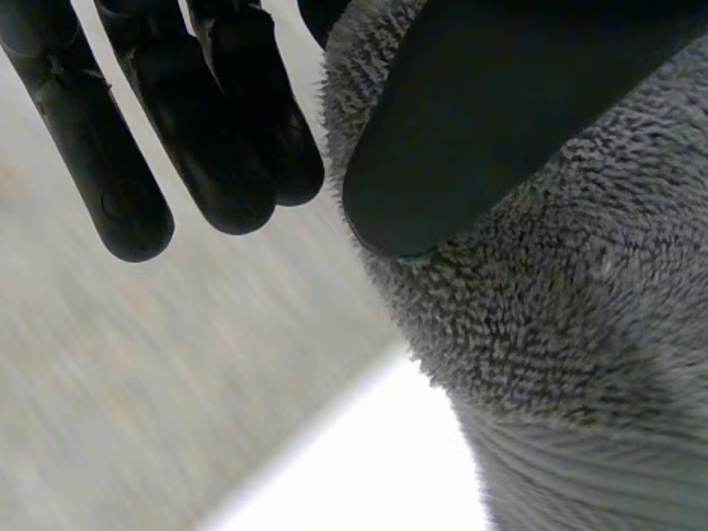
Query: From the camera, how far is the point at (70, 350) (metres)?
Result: Approximately 0.582 metres.
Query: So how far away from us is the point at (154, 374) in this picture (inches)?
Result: Approximately 24.0 inches.
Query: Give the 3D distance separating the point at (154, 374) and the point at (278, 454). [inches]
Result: It comes to 6.4 inches.
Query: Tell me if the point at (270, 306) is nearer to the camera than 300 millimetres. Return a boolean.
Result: false
